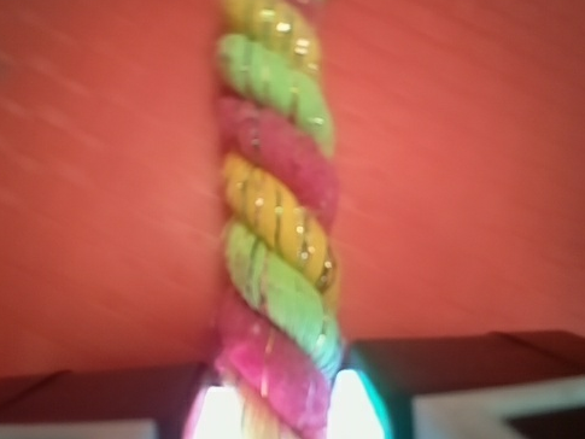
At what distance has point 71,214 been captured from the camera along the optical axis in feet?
0.215

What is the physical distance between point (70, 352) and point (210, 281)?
0.084 feet

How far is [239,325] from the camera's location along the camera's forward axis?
6.4 cm

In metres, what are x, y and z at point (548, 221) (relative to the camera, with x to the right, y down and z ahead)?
(0.054, 0.000, 0.082)

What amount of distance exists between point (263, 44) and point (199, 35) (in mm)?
18

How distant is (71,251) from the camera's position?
0.065 meters

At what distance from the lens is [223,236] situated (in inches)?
2.61

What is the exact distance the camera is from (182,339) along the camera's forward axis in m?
0.065

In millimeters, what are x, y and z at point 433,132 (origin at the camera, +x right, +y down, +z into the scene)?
(28, -17, 80)

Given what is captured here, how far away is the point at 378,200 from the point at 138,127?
0.046 m

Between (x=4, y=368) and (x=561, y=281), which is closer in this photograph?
(x=4, y=368)

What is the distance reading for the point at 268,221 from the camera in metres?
0.062

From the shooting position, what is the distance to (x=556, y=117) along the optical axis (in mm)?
86

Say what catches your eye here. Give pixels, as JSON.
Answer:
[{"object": "twisted multicolored rope", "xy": [273, 240]}]

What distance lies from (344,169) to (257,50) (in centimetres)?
2.6

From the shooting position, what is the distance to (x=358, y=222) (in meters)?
0.074
